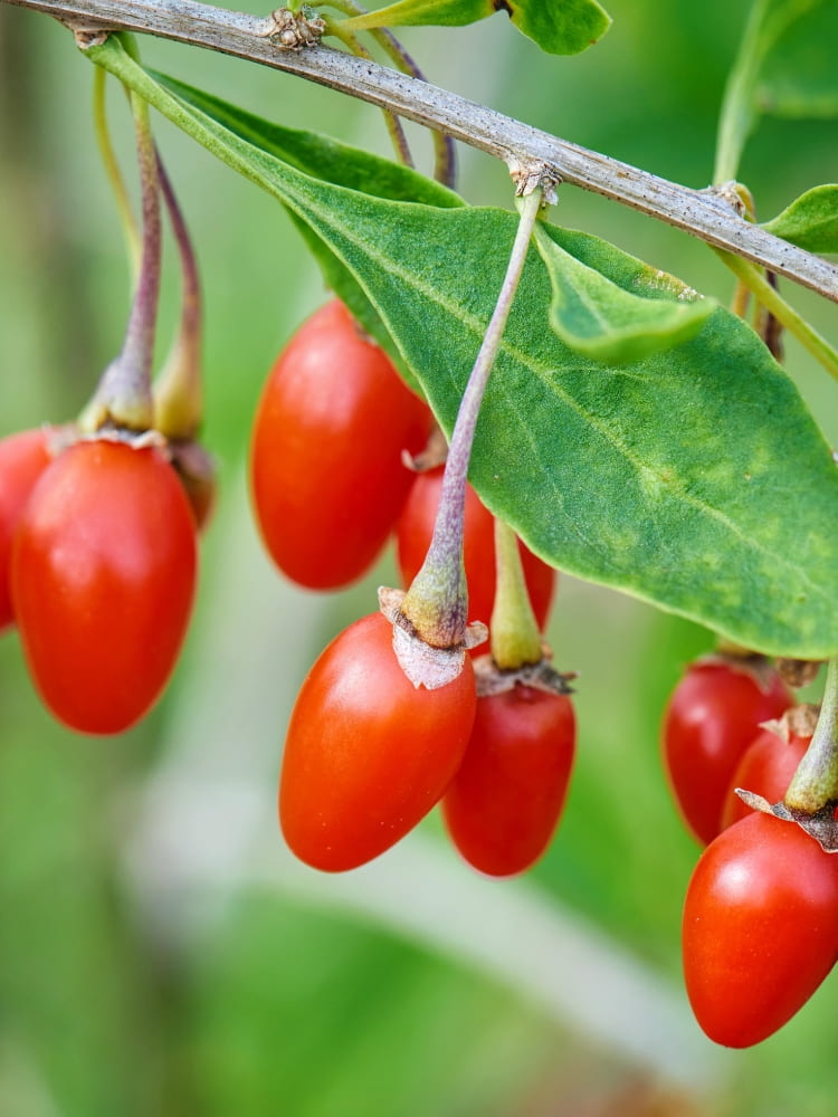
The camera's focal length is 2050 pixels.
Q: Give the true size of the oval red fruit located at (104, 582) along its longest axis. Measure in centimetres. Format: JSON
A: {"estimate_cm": 2}
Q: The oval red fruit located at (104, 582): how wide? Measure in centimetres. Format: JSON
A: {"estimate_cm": 1}
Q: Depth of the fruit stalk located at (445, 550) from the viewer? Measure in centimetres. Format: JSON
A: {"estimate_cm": 11}
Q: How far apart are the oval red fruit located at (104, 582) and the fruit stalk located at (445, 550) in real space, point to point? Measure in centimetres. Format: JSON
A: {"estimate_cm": 3}
